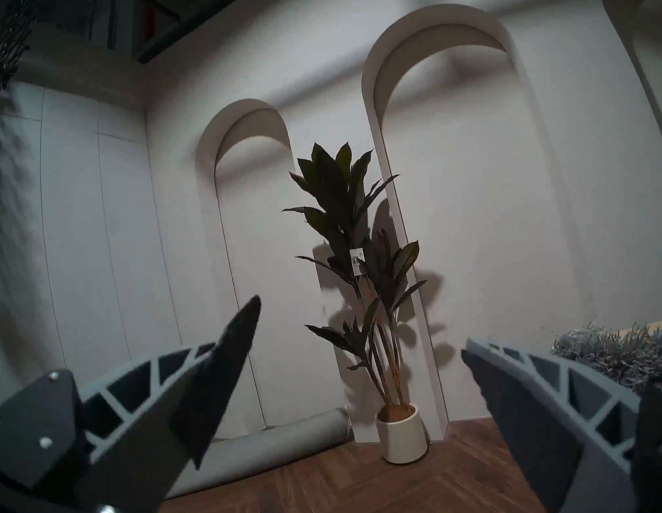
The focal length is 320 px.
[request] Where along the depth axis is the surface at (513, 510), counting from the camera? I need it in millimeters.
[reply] 898mm
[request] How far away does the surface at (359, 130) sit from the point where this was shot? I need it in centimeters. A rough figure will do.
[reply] 165cm
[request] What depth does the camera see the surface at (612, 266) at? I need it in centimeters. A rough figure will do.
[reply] 117cm
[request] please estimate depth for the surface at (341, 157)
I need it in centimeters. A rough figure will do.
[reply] 138cm
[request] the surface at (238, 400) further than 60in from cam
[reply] Yes
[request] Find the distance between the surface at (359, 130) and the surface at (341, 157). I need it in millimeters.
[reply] 375mm
